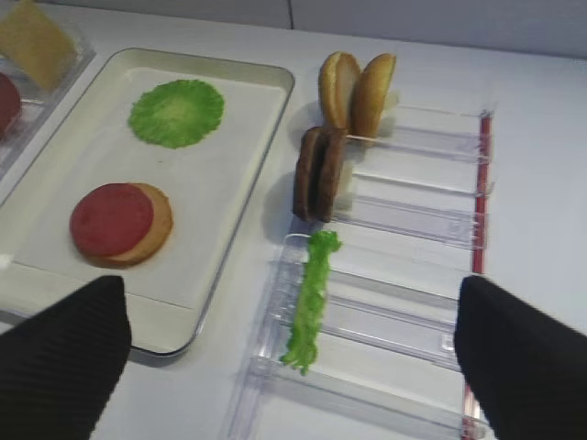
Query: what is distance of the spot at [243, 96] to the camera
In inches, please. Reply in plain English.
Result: Its depth is about 22.1 in.
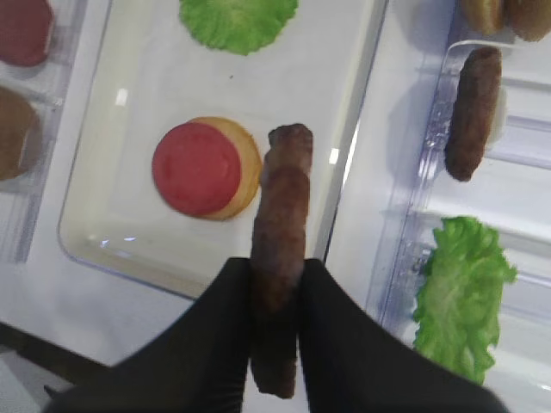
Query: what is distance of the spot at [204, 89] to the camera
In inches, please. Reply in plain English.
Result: Its depth is about 15.4 in.
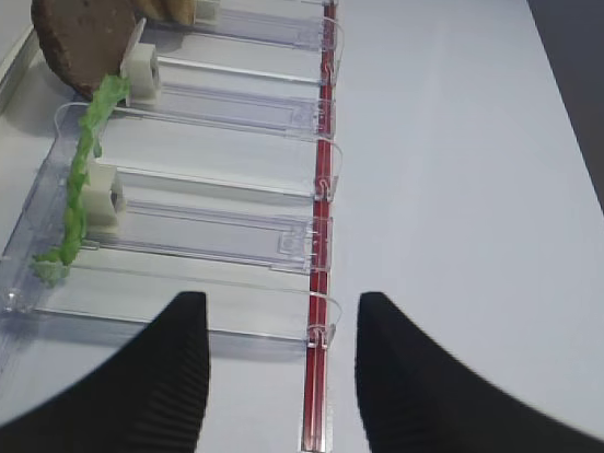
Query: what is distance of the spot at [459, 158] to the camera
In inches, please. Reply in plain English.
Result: Its depth is about 15.9 in.
